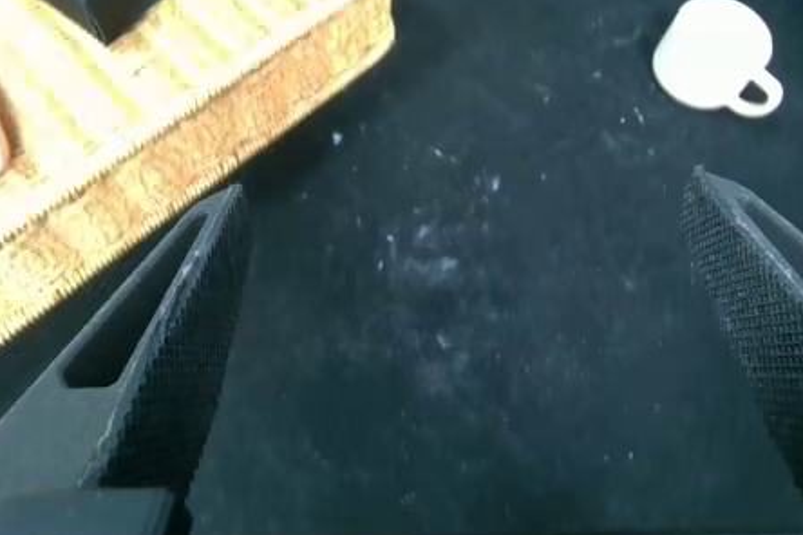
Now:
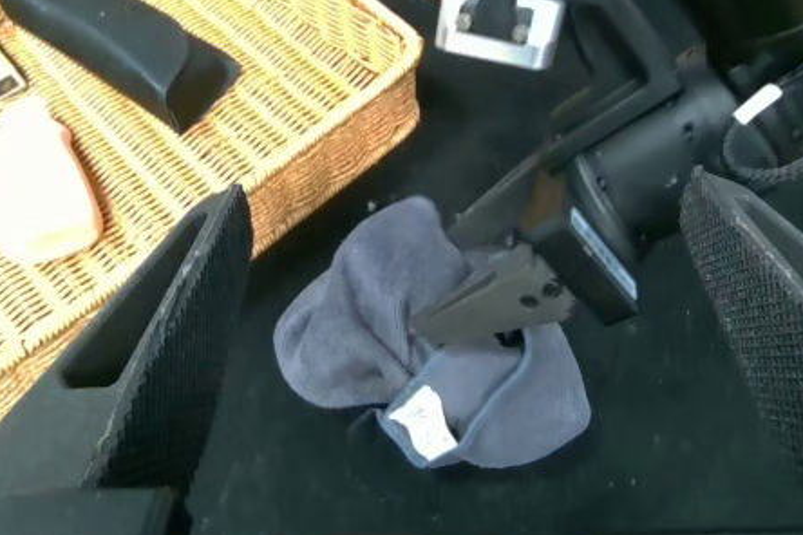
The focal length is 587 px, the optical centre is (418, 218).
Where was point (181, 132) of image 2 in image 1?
[108, 43]
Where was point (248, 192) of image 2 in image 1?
[187, 114]
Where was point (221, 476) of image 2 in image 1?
hidden
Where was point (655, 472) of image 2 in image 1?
[654, 444]
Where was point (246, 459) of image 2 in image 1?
hidden
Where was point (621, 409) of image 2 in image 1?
[617, 374]
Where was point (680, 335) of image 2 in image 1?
[683, 292]
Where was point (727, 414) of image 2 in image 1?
[732, 380]
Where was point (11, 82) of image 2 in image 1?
out of view
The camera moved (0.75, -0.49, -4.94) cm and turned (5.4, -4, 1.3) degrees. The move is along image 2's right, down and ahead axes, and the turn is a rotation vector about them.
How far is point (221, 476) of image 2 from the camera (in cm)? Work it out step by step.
In image 1: hidden, so can't triangulate
Estimated depth ≈ 29.8 cm
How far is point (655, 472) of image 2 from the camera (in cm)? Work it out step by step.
In image 1: (654, 444)
Lens distortion: small
Corrected for the turn = (654, 444) rotated by (-5.4, 4, -1.3) degrees = (721, 512)
Shift in x = 721 - 655 = 66 px
Pixels from centre = 721 - 418 = 303 px
Depth = (focal length * move right - pixels from centre * move ahead) / shift = (587 * 0.75 - 303 * (-4.94)) / 66 = (440.25 - (-1496.82)) / 66 = 1937.07 / 66 = 29.3 cm
